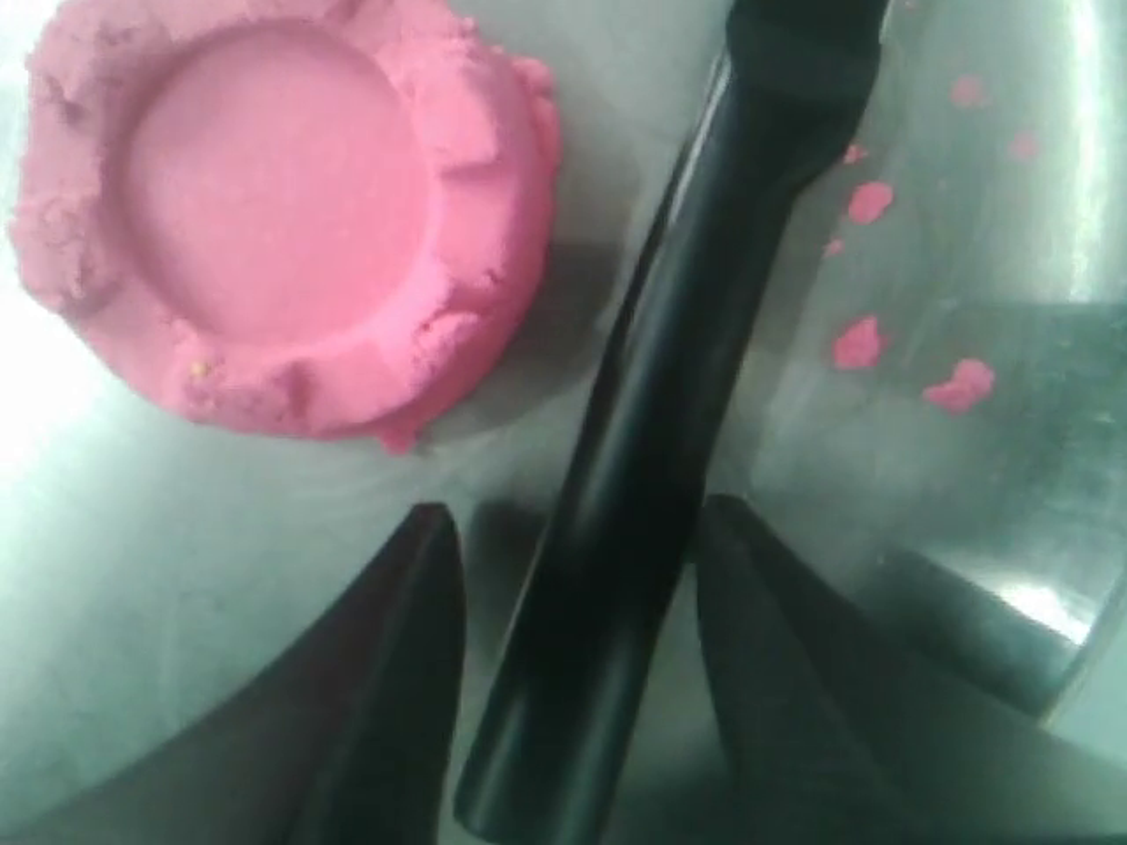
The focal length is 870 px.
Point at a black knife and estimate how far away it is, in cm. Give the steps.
Position in the image: (670, 404)
Opposite edges: (595, 387), (717, 432)
Size in pixels = sqrt((717 - 595)^2 + (432 - 387)^2) = 130 px
True size: about 1.7 cm
Depth = focal length * true size / size in pixels = 870 * 1.7 / 130 = 11.4 cm
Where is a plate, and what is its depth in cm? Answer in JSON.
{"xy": [141, 527], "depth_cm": 12.5}
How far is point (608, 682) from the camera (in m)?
0.111
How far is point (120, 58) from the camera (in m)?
0.100
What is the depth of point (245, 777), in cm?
6.6
